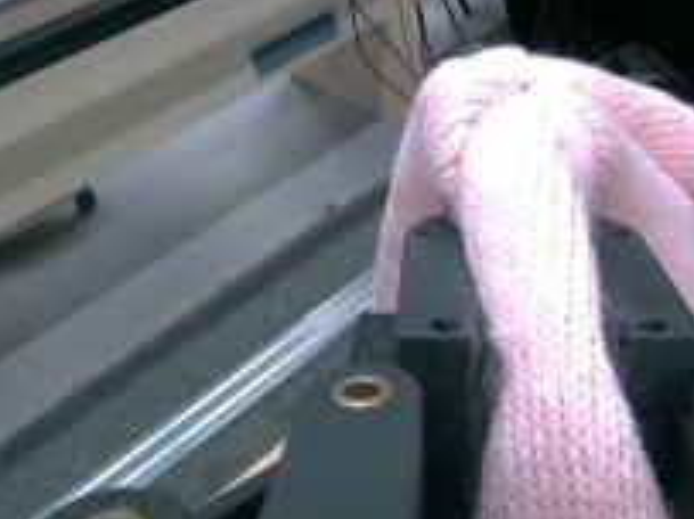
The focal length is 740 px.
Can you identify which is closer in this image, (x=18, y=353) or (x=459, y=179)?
(x=459, y=179)

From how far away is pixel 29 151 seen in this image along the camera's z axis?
1.309 metres

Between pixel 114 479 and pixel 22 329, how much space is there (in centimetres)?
48.9

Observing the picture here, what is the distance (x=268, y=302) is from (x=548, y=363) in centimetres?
145.8

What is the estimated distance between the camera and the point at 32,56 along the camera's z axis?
912 millimetres

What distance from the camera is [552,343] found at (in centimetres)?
8.0

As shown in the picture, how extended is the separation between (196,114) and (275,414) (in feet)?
1.946

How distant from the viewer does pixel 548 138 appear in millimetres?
99

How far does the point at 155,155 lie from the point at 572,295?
2.020 metres

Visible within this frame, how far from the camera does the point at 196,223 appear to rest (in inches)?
69.48

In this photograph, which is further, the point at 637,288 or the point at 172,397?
the point at 172,397

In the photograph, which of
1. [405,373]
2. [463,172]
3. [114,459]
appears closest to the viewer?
[405,373]

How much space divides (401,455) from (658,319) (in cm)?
3.4

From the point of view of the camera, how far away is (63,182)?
4.486ft

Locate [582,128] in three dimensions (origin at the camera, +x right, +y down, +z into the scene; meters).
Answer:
(0.035, -0.019, 0.106)

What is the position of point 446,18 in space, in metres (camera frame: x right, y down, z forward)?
(0.304, -0.734, 2.214)

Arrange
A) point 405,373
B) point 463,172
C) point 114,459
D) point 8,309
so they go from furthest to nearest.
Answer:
point 8,309 > point 114,459 > point 463,172 > point 405,373

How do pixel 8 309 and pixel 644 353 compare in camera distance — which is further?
pixel 8 309

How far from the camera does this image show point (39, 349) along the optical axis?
1.575 m

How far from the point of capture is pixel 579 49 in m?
1.537

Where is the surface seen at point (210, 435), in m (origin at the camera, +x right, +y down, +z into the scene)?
(-0.228, 0.300, 1.320)

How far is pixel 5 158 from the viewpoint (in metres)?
1.290
